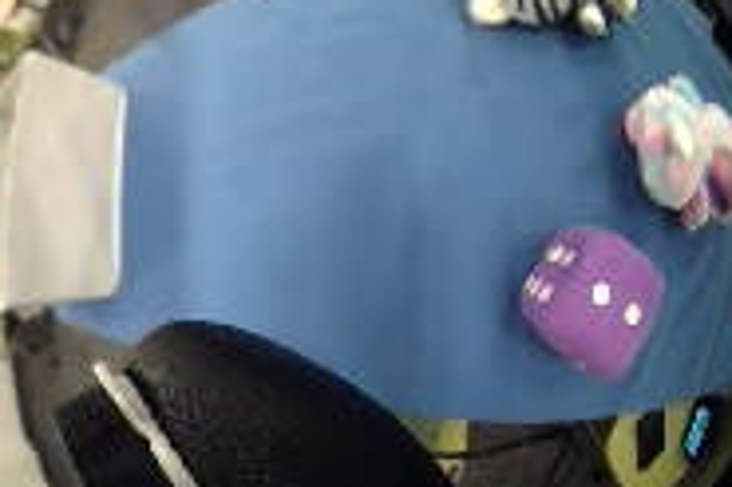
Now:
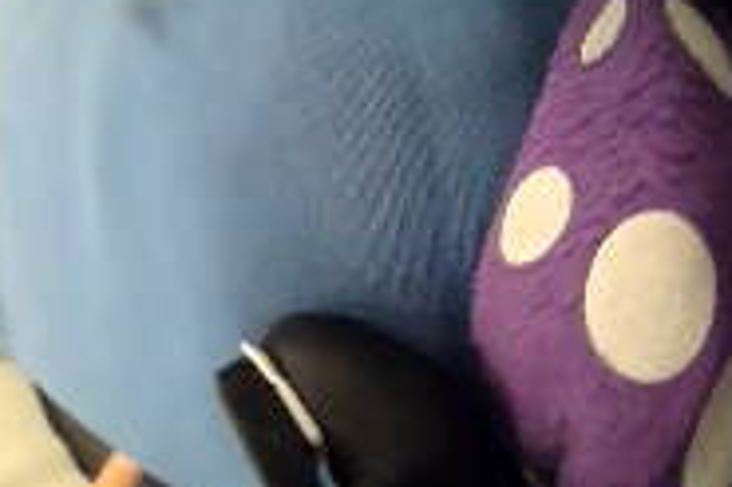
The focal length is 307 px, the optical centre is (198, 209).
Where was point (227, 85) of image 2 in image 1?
[450, 220]
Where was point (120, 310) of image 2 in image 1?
[378, 297]
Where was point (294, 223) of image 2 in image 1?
[465, 264]
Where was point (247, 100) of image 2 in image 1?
[456, 227]
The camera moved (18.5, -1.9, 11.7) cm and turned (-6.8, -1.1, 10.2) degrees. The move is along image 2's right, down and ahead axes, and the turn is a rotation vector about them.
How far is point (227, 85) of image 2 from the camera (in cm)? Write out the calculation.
In image 1: (450, 220)
Lens distortion: too large to triangulate
Estimated depth ~ 6.9 cm
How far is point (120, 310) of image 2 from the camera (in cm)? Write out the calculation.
In image 1: (378, 297)
Lens distortion: too large to triangulate
Estimated depth ~ 10.6 cm
